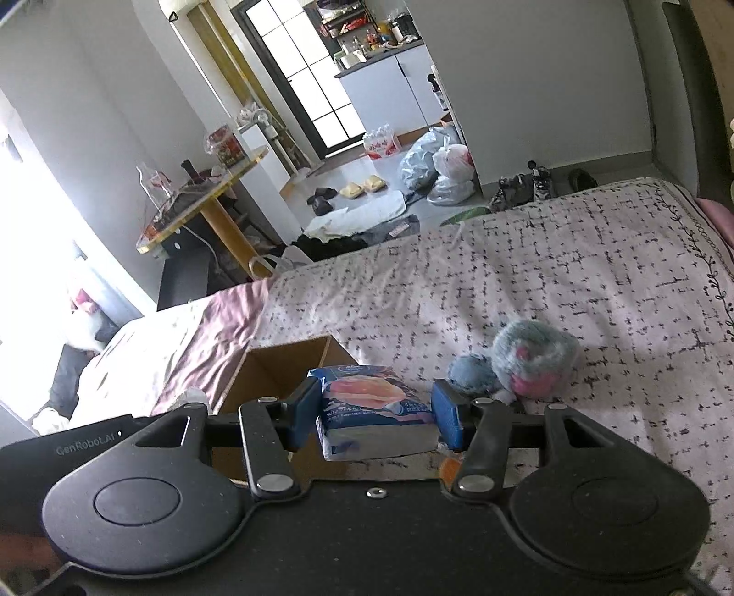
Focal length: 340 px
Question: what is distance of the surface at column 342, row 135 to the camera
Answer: The depth is 117.4 inches.

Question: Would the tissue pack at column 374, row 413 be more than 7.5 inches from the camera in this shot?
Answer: no

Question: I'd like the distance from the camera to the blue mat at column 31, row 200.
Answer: I can't tell, because I don't see any blue mat.

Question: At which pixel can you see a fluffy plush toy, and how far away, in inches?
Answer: column 528, row 358, 11.6 inches

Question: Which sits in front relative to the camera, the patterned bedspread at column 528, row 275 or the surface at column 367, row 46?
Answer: That's the patterned bedspread at column 528, row 275.

